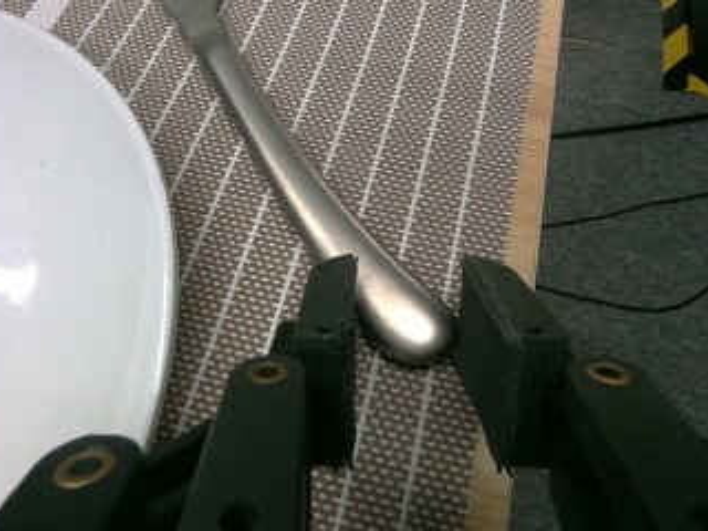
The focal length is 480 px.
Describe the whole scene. A gripper is positioned around the rounded end of a metal utensil's handle, which lies on a woven, striped placemat. Part of a plate is visible on the left. On the right, past the wooden edge of the table, there is a grey carpeted floor with dark cables on it.
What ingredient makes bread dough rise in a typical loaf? Yeast
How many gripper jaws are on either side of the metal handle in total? There are two gripper jaws.
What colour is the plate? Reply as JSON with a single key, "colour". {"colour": "white"}
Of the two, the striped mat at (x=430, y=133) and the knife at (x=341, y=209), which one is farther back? The striped mat
